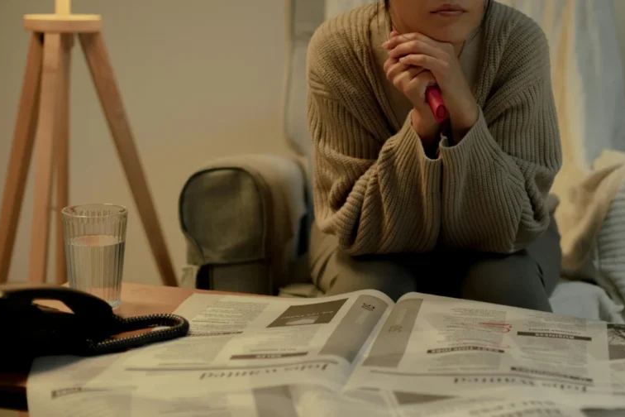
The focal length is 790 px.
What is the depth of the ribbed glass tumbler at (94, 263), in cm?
88.2
